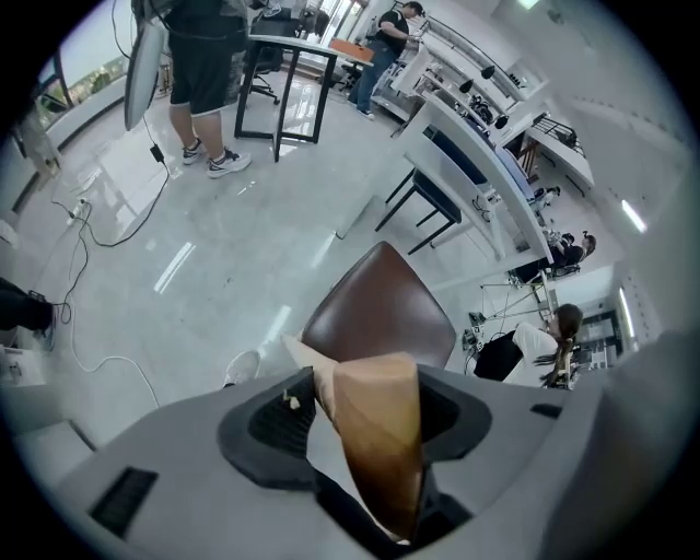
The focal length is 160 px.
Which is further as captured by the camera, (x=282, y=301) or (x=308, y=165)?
(x=308, y=165)

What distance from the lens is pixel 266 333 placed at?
650 mm

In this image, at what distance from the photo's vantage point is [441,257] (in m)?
1.316

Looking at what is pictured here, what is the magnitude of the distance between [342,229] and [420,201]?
1044 mm

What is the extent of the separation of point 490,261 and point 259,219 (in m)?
2.578

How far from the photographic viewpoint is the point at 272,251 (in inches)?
29.91

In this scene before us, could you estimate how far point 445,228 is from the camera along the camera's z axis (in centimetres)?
89.2

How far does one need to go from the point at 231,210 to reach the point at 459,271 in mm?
1802

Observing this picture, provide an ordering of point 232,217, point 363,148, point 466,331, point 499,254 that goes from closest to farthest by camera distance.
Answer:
point 499,254 → point 232,217 → point 466,331 → point 363,148

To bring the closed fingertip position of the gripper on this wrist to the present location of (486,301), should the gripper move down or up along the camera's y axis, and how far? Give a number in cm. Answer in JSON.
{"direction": "down", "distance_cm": 13.5}

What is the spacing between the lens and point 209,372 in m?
0.503

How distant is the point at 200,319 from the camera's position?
0.545m

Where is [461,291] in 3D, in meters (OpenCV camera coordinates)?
(0.964, 0.067, 1.312)

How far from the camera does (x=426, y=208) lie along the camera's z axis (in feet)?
4.769

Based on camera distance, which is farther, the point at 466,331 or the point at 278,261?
the point at 466,331

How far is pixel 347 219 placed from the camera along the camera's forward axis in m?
0.813

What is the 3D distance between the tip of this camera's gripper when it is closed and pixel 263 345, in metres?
0.681

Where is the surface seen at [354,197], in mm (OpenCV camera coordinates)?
(18, -614, 1089)

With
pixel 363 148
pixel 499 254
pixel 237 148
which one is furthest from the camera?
pixel 363 148

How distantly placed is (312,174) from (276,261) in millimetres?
700

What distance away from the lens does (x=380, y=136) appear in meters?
1.617

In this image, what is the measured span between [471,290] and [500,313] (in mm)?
712

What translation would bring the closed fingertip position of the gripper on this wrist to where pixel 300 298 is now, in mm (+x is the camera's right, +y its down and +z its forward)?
(-252, 13, 644)

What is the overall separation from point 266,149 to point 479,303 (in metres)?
2.276

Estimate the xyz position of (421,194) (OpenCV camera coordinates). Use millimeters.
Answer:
(367, -477, 775)

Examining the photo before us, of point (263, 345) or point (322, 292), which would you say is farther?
point (322, 292)

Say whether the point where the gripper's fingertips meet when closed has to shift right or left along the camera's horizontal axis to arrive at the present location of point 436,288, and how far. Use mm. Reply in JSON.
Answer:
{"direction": "right", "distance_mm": 527}
